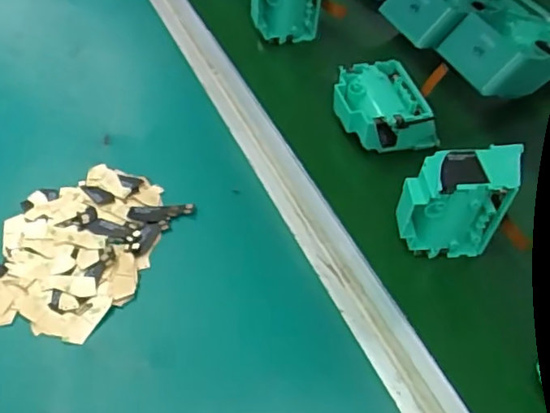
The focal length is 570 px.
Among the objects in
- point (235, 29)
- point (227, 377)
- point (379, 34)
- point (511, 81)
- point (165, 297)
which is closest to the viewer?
point (227, 377)

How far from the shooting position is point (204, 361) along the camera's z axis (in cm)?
34.4

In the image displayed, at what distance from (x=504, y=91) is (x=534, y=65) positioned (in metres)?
0.033

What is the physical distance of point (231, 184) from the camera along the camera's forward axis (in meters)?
0.444

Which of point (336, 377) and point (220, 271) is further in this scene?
point (220, 271)

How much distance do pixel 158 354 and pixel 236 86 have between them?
0.892 ft

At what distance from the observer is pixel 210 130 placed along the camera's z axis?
48.3 centimetres

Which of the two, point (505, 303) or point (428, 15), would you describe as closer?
point (505, 303)

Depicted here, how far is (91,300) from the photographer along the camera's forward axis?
357 mm

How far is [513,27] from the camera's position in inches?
22.54

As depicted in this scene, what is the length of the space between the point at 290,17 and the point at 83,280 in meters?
0.333

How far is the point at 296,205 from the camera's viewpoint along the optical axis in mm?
431

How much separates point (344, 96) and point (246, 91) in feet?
0.311

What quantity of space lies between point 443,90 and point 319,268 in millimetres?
258

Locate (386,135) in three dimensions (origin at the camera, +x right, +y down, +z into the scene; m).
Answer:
(0.089, -0.057, 0.456)

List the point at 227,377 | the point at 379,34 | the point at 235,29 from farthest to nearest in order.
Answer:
the point at 235,29 → the point at 379,34 → the point at 227,377

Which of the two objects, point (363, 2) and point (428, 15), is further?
point (363, 2)

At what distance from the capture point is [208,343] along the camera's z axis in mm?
353

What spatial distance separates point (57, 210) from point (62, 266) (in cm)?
5.2

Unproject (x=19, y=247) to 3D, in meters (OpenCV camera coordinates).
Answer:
(-0.173, 0.028, 0.385)

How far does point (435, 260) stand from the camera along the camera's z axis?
0.416 meters

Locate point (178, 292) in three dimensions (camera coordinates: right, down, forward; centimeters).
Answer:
(-6.4, 5.7, 37.6)

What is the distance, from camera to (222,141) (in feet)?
1.557
